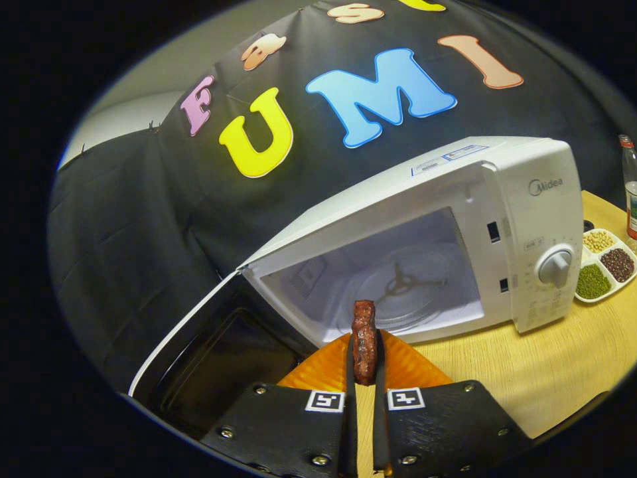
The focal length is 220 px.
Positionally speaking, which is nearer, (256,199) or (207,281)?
(256,199)

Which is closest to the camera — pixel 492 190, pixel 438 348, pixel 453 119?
pixel 492 190

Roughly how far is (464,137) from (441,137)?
6.3cm

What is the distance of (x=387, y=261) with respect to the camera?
1.459 ft

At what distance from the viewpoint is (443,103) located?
0.383 metres

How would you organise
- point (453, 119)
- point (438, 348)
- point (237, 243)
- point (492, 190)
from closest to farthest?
point (492, 190) → point (438, 348) → point (453, 119) → point (237, 243)

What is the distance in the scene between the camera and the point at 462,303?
215mm

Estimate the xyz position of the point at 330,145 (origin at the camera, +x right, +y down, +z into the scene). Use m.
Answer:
(0.021, -0.303, 0.568)

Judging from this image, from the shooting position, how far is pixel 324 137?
1.848ft

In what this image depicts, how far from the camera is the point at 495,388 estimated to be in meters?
0.113

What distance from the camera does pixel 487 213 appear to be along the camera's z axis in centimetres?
11.5

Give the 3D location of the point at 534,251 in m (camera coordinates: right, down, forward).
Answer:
(0.151, 0.009, 0.097)

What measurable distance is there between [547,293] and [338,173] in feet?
1.895

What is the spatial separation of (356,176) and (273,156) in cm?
28.3

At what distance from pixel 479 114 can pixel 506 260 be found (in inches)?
20.17

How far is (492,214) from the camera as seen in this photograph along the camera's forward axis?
11.3cm

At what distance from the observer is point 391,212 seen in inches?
5.63

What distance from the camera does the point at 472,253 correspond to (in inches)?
5.45

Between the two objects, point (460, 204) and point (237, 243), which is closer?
point (460, 204)

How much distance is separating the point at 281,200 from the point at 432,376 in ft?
2.268

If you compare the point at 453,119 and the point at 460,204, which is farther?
the point at 453,119

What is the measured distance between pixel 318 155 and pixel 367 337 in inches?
23.54

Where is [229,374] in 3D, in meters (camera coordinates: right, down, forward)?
(-0.126, 0.188, 0.207)
